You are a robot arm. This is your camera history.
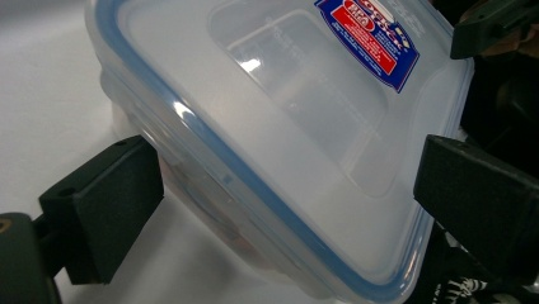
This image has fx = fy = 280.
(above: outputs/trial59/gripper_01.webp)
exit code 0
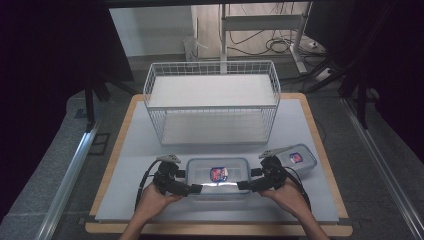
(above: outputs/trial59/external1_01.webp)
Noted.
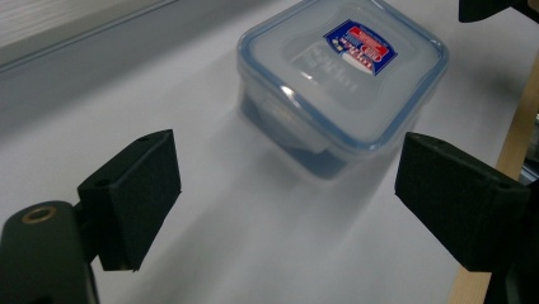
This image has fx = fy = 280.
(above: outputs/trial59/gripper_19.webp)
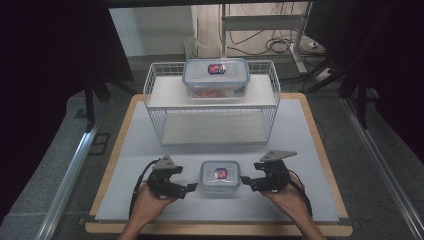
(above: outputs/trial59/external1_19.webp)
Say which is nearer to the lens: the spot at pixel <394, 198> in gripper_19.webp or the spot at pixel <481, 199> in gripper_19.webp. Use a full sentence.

Of the spot at pixel <394, 198> in gripper_19.webp and the spot at pixel <481, 199> in gripper_19.webp, the camera is closer to the spot at pixel <481, 199> in gripper_19.webp.

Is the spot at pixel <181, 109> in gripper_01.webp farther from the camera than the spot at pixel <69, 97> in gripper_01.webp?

nope

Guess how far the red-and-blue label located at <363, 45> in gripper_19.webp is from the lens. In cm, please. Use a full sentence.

Along the camera's viewing axis, the red-and-blue label located at <363, 45> in gripper_19.webp is 15.5 centimetres out.

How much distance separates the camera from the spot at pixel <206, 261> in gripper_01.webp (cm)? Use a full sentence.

The camera's distance to the spot at pixel <206, 261> in gripper_01.webp comes out to 12.1 centimetres.

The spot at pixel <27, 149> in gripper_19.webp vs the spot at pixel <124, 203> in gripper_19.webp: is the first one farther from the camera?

yep

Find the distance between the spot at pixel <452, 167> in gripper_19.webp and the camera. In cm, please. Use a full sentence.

The spot at pixel <452, 167> in gripper_19.webp lies at roughly 7.9 centimetres from the camera.

